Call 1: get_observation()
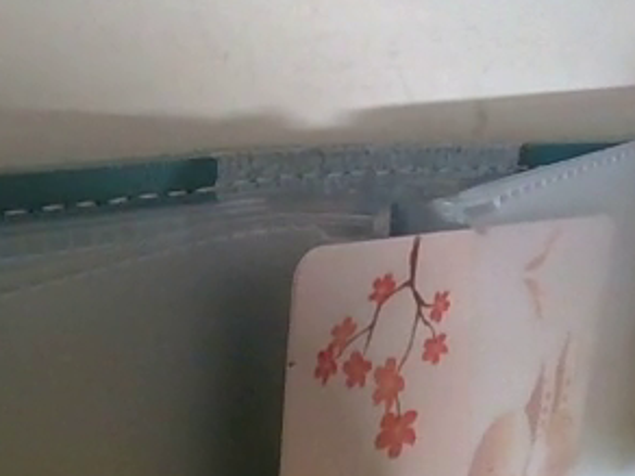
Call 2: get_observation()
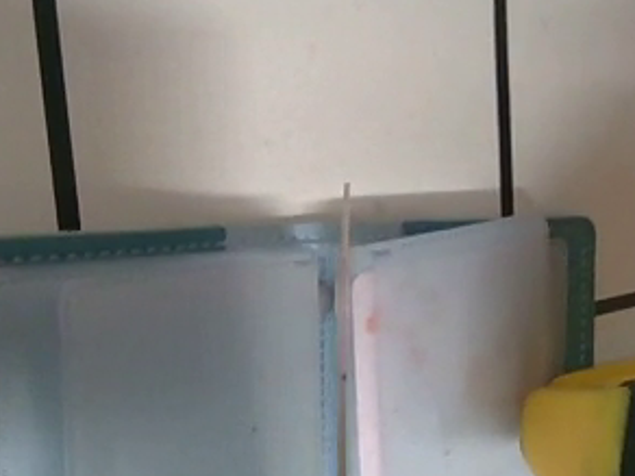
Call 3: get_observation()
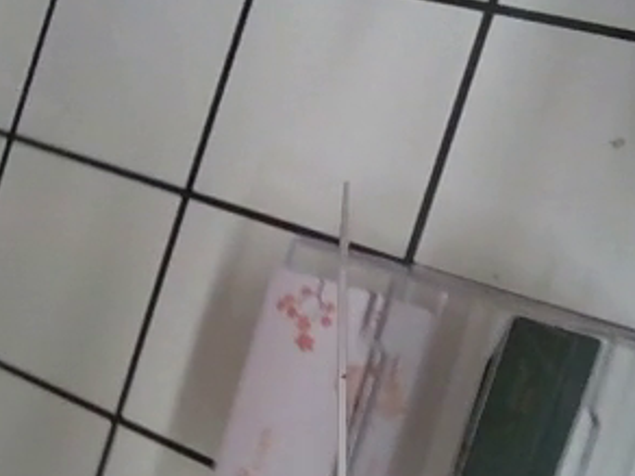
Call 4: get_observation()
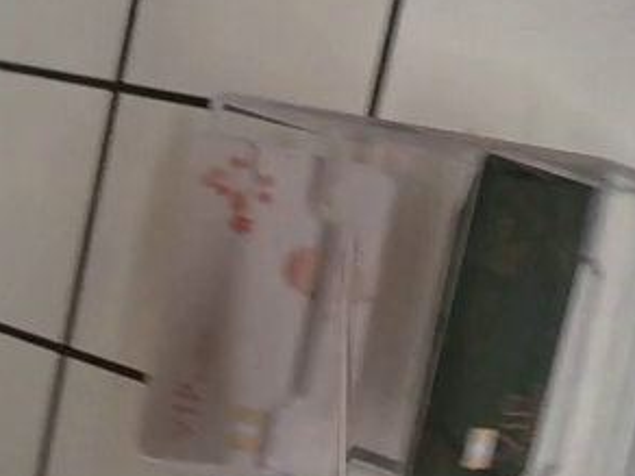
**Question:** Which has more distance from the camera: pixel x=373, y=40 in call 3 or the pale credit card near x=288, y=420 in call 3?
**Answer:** Pixel x=373, y=40 in call 3 is further away.

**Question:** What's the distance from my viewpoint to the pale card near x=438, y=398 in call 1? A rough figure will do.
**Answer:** It's 9cm away.

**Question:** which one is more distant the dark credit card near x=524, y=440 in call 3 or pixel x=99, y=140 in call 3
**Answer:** Pixel x=99, y=140 in call 3, it's more distant.

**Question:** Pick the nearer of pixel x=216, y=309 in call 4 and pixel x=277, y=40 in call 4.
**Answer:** Should be pixel x=216, y=309 in call 4.

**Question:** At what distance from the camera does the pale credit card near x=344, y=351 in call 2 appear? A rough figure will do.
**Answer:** Looks like 17cm.

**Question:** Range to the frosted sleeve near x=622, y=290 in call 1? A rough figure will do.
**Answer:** Approximately 12cm.

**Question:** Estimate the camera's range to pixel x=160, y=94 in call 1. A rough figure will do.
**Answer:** It's roughly 8cm from the lens.

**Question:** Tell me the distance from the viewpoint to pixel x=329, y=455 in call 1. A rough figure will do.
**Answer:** 8cm.

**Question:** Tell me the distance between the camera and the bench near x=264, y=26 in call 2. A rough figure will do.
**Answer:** It's about 17cm away.

